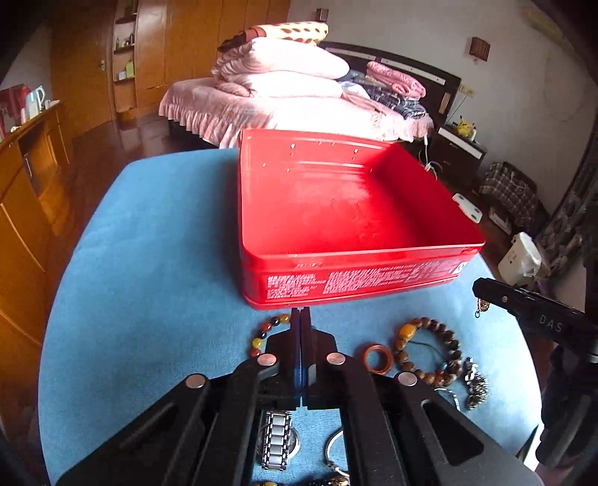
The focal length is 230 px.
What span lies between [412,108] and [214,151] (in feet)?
5.484

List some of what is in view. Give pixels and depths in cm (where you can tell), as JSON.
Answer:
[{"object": "brown bead bracelet", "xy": [426, 351]}, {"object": "wooden cabinet", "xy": [26, 180]}, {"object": "blue round table", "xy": [150, 262], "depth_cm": 19.6}, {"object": "bed", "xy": [299, 105], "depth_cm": 88.9}, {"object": "multicolored bead bracelet", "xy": [267, 333]}, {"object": "silver watch", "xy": [277, 441], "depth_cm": 11.0}]

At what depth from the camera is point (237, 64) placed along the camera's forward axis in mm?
800

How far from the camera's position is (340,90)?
112.0cm

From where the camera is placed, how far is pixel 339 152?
326 mm

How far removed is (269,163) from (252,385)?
31.2 centimetres

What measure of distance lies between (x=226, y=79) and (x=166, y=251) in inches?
46.85

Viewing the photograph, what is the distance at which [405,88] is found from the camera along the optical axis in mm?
1185

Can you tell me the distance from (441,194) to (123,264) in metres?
0.384

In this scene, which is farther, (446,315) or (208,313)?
(446,315)

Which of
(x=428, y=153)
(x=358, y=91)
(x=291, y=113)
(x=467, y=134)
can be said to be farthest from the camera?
(x=428, y=153)

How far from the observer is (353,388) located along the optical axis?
0.199 ft

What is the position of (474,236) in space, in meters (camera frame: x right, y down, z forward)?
(0.198, -0.021, 0.204)

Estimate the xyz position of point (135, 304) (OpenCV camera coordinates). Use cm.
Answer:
(-14.6, 4.5, 16.5)

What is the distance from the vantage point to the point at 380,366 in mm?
162

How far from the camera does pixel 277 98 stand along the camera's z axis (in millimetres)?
902

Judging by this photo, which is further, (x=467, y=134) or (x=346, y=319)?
(x=467, y=134)

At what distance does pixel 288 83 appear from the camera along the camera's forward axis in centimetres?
88.0
